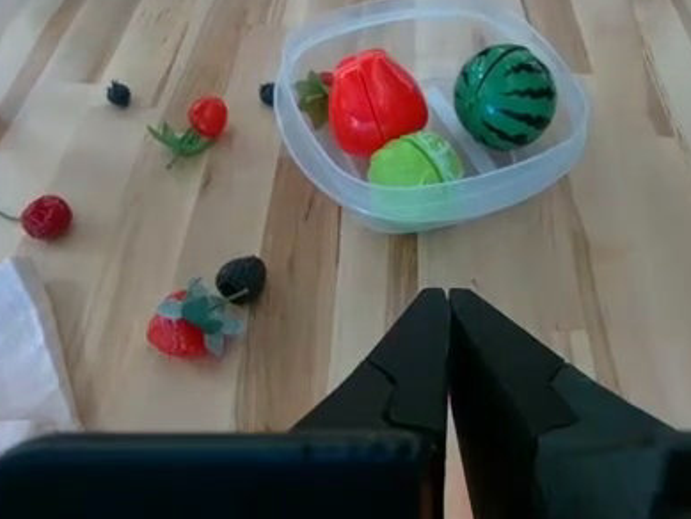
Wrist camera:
Left/right direction to push the striped melon to the red fruit @ (208, 114): left.
The vertical direction in the image that takes the gripper away from the striped melon is down.
